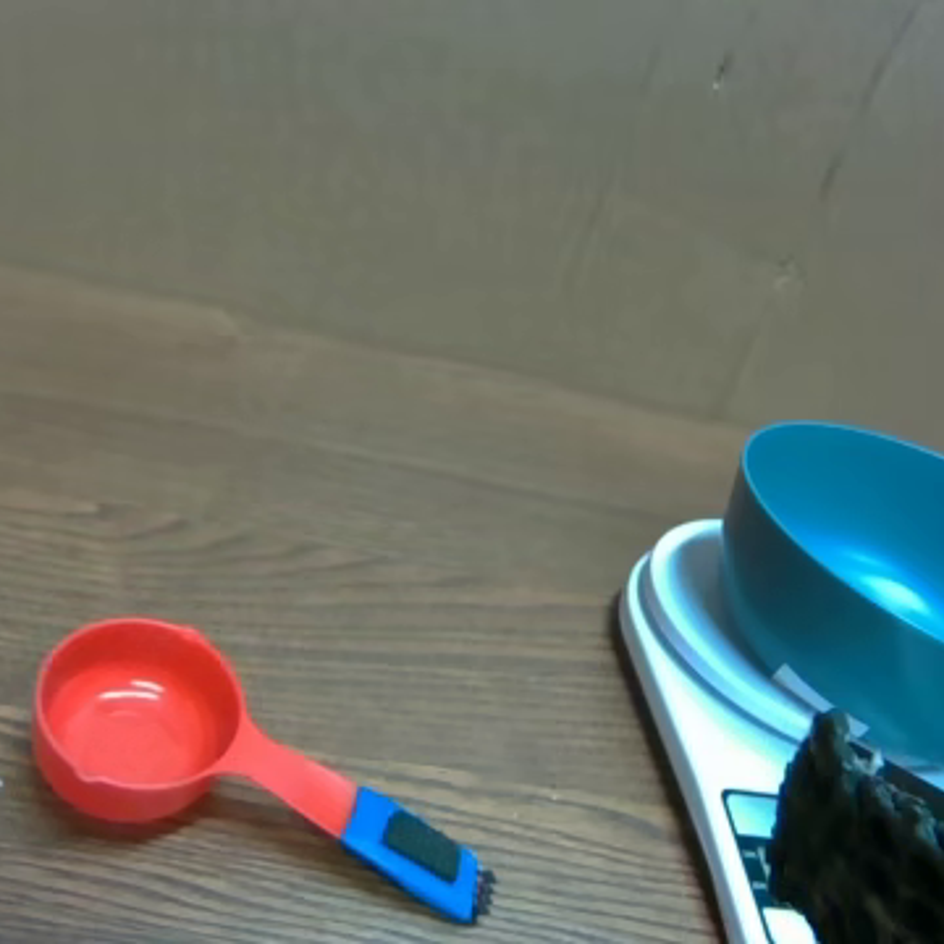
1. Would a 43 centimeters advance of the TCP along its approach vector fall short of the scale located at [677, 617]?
Nope.
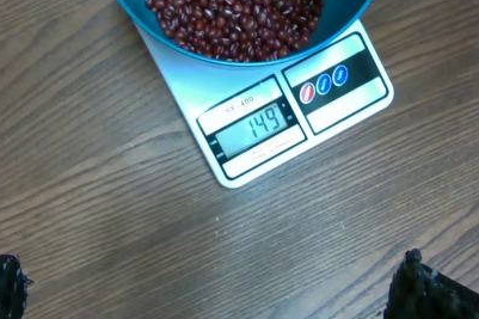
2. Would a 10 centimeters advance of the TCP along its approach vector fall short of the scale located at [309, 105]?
Yep.
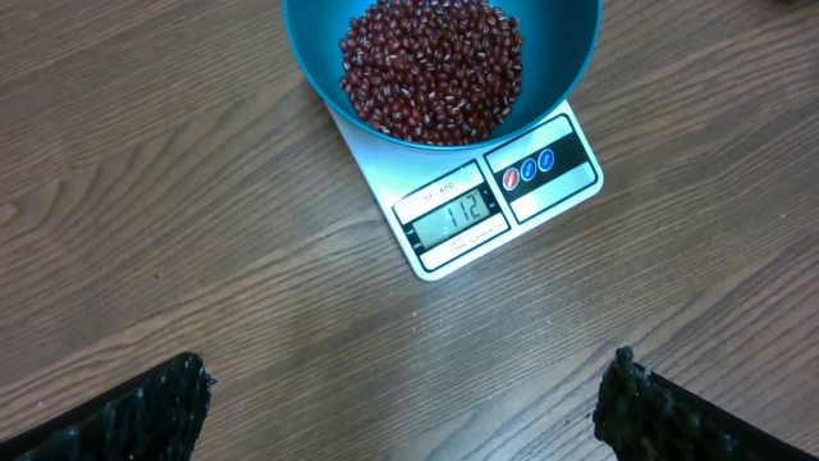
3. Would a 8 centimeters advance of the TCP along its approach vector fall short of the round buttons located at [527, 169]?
Yep.
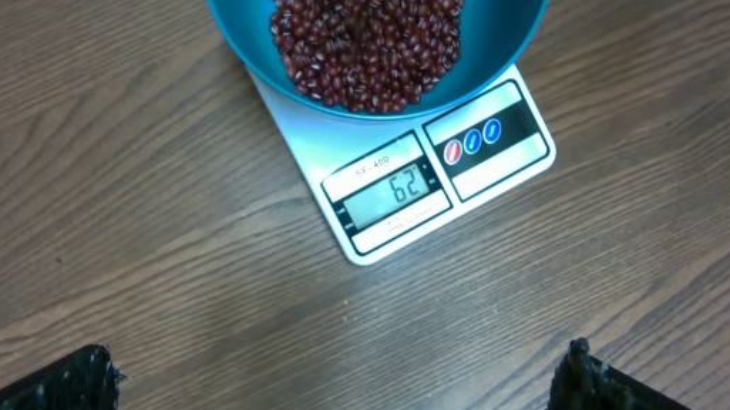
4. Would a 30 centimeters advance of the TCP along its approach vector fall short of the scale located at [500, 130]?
Nope.
